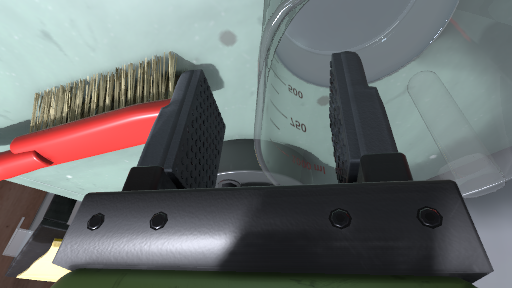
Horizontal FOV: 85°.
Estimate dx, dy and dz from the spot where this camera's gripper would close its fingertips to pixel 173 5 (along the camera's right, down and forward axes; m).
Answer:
(-0.067, -0.079, 0.077)

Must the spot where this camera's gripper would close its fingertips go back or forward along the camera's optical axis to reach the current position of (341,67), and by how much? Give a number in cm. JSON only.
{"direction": "back", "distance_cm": 2.6}

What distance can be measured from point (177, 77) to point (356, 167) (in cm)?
21.4

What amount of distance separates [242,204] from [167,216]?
0.063 feet

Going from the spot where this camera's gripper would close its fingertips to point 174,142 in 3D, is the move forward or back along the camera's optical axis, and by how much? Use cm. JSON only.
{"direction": "back", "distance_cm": 3.4}

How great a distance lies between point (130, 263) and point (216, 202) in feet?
0.077

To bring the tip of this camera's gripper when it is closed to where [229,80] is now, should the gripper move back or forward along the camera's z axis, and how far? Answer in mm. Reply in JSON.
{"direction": "forward", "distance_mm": 131}

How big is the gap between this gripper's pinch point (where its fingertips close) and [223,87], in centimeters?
14.5

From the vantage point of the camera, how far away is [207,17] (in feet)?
0.699

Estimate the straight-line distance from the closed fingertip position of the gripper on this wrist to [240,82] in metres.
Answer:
0.139

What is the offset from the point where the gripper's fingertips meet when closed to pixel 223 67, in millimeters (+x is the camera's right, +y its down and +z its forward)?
(-36, -45, 119)

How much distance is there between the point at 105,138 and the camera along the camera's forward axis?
0.748 feet

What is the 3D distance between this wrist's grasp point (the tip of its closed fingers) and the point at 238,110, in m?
0.163

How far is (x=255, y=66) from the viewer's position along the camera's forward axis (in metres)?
0.248

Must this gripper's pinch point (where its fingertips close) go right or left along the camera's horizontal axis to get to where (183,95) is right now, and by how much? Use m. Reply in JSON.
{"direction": "left", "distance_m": 0.035}

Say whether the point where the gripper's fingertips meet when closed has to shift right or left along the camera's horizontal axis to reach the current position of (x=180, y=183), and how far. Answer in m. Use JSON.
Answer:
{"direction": "left", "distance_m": 0.032}

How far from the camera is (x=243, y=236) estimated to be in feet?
0.206

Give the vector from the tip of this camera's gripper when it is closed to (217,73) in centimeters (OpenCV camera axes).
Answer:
(-4.2, -4.1, 12.4)

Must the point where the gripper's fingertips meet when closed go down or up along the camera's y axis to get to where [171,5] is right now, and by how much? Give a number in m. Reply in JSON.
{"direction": "up", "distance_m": 0.079}

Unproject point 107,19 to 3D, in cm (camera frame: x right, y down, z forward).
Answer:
(-11.3, -9.5, 21.3)
